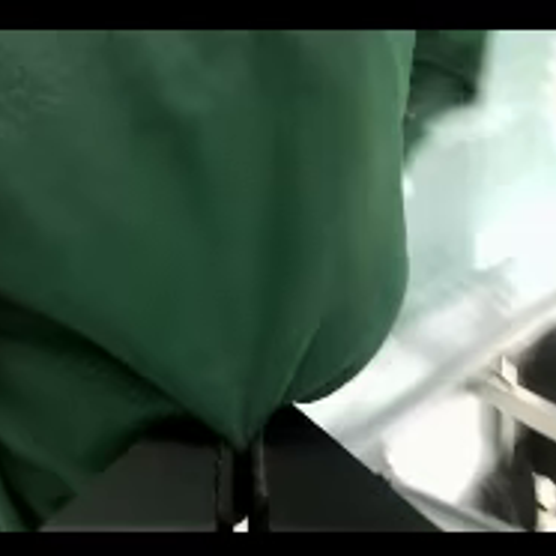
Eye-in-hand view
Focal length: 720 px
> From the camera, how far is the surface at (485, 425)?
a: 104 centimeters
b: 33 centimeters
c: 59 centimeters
c
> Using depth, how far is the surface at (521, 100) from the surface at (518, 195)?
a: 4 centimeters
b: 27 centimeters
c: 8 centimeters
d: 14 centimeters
c
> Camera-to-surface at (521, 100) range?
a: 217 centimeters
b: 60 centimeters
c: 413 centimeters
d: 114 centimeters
b
